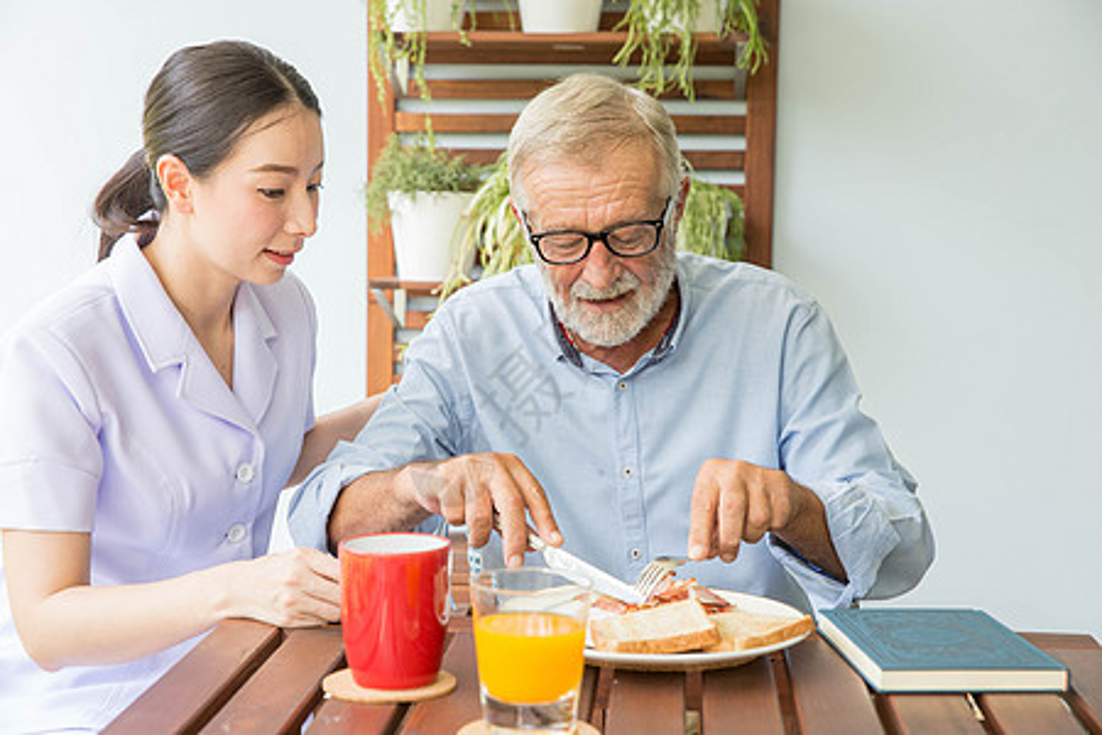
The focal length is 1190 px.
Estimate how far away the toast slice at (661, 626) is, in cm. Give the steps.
Edges: (591, 642), (713, 621)
Real size ≈ 12.0 cm
Apparent size = √((713 - 591)² + (642 - 621)²) = 124 px
Depth = focal length × real size / apparent size = 1190 × 12.0 / 124 = 115.2 cm
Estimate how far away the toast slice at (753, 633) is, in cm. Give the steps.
Edges: (716, 631), (814, 625)
Real size ≈ 9.9 cm
Apparent size = √((814 - 716)² + (631 - 625)²) = 98 px
Depth = focal length × real size / apparent size = 1190 × 9.9 / 98 = 120.2 cm
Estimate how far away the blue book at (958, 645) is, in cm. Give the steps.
Edges: (816, 615), (1068, 689)
Real size ≈ 25.7 cm
Apparent size = √((1068 - 816)² + (689 - 615)²) = 263 px
Depth = focal length × real size / apparent size = 1190 × 25.7 / 263 = 116.3 cm
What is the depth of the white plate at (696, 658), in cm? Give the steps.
Edges: (586, 662), (810, 633)
Real size ≈ 21.3 cm
Apparent size = √((810 - 586)² + (662 - 633)²) = 226 px
Depth = focal length × real size / apparent size = 1190 × 21.3 / 226 = 112.2 cm
